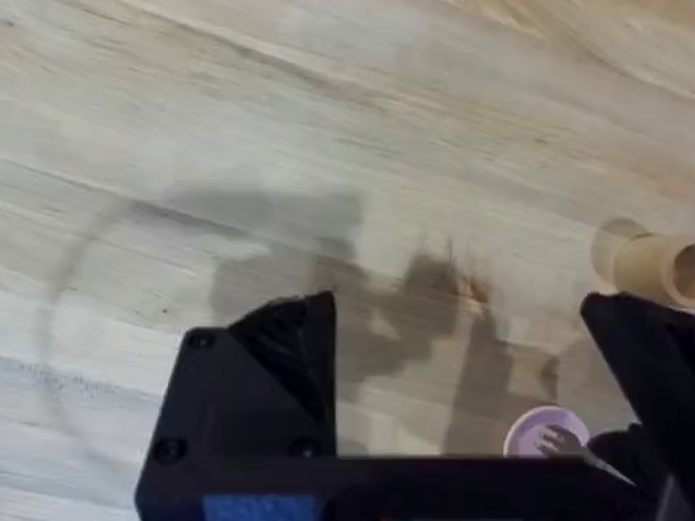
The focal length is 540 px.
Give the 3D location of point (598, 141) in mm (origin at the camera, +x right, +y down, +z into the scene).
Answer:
(218, -103, 479)

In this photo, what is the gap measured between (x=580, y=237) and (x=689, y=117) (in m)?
0.151

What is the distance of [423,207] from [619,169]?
18.2 cm

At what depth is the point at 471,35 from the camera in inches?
17.99

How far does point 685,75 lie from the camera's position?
0.493 meters

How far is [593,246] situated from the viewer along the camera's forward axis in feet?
1.572

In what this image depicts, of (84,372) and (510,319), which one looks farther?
(510,319)

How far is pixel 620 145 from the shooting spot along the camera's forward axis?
0.483 meters

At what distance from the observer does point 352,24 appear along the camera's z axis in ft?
1.441

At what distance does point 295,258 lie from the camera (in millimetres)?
433

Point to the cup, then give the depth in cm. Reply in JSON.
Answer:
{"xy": [671, 268], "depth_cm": 46.1}

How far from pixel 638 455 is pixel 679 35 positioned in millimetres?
369

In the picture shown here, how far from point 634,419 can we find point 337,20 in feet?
1.405

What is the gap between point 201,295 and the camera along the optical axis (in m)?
0.420

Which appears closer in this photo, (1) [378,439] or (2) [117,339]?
(2) [117,339]

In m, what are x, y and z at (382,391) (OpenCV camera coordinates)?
(0.029, 0.108, 0.447)

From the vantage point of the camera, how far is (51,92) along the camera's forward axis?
39.9 centimetres

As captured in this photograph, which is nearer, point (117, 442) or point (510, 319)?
point (117, 442)

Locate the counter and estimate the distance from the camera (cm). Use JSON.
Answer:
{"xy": [89, 128], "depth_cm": 40.4}
